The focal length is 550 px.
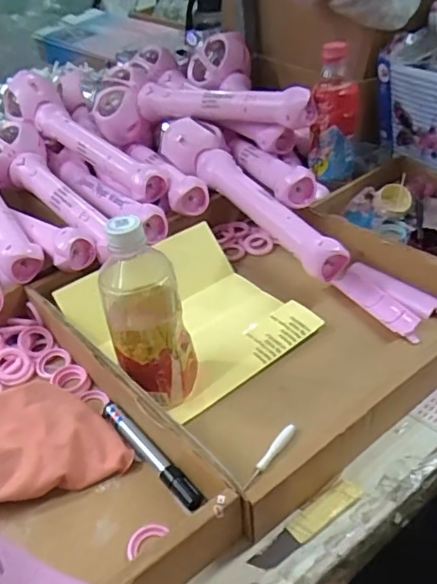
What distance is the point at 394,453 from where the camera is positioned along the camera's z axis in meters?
0.466

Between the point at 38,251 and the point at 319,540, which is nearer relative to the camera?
the point at 319,540

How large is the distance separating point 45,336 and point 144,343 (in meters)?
0.185

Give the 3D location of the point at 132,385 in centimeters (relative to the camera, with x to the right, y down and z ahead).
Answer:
(-7.7, 8.3, 48.2)

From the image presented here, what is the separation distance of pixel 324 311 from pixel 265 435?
17.6cm

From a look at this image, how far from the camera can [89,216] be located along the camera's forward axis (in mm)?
660

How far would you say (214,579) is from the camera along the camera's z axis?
39.4cm

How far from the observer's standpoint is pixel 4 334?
59.8 cm

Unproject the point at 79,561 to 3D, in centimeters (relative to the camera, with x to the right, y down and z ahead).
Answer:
(-10.8, 20.9, 41.4)

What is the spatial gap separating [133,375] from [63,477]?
0.106 metres

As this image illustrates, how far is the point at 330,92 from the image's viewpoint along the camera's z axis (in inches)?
27.93

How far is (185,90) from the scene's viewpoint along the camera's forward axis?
0.816m

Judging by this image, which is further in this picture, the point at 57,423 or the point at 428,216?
the point at 428,216

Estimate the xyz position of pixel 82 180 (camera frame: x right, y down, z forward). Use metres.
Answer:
(-0.191, -0.155, 0.772)

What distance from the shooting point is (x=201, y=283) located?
0.676 metres

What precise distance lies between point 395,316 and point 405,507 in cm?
21.3

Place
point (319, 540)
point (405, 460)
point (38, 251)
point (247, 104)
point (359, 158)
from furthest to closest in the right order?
point (359, 158), point (247, 104), point (38, 251), point (405, 460), point (319, 540)

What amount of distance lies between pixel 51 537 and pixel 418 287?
0.450m

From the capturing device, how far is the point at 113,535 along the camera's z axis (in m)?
0.426

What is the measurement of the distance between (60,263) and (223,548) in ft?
1.135

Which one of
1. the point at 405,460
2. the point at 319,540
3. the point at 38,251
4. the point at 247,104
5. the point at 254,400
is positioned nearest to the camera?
the point at 319,540

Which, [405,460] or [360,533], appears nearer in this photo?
[360,533]

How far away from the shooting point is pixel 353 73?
2.656ft
